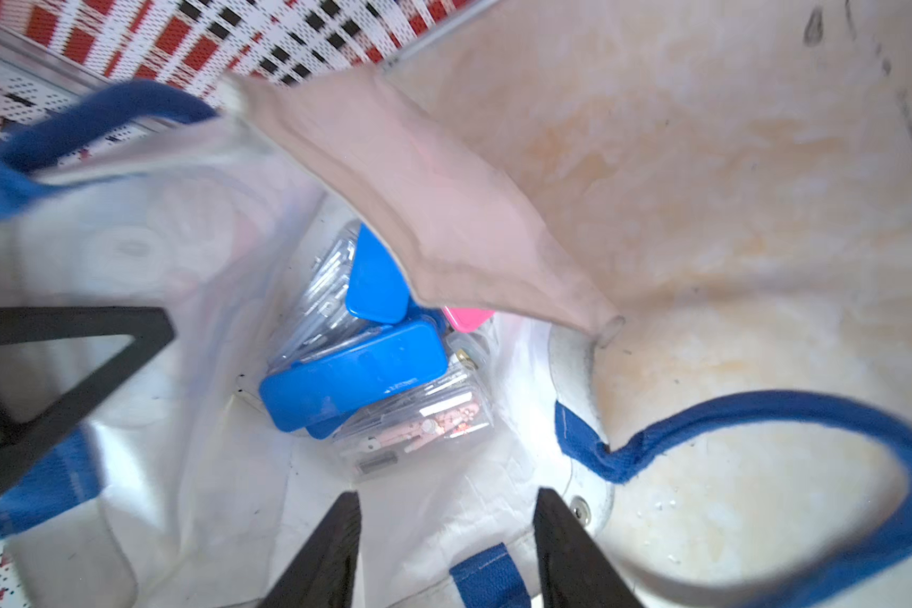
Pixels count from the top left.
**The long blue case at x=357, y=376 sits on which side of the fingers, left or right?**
Relative to the end effector, the long blue case at x=357, y=376 falls on the left.

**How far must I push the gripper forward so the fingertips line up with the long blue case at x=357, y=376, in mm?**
The forward distance from the fingertips along the approach axis to the long blue case at x=357, y=376 is 175 mm.

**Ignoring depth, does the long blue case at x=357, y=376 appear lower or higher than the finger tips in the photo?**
The long blue case at x=357, y=376 is higher in the photo.

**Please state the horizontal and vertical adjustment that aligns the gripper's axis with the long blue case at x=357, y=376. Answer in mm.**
To line the gripper up with the long blue case at x=357, y=376 in its own frame, it should move 64 mm to the left and 82 mm down.

